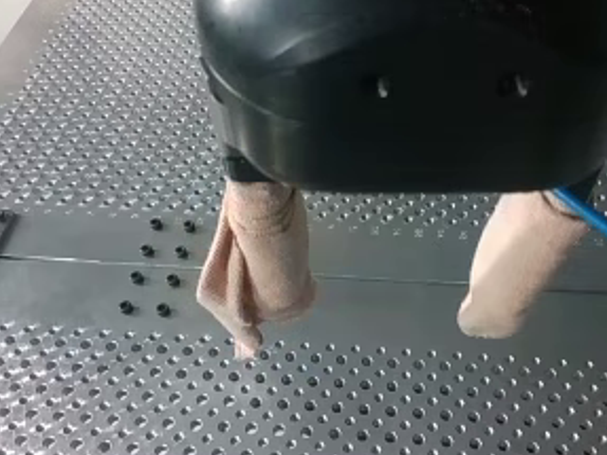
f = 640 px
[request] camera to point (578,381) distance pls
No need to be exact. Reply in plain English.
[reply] Point (578,381) sits 0.47m from the camera.
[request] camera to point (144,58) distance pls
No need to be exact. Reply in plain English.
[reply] Point (144,58) sits 0.77m from the camera.
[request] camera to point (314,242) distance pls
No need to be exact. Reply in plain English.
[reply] Point (314,242) sits 0.57m from the camera.
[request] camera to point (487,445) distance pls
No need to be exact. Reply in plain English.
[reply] Point (487,445) sits 0.44m from the camera.
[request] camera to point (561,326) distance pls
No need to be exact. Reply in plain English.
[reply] Point (561,326) sits 0.50m from the camera.
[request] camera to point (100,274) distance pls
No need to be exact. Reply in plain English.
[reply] Point (100,274) sits 0.56m from the camera.
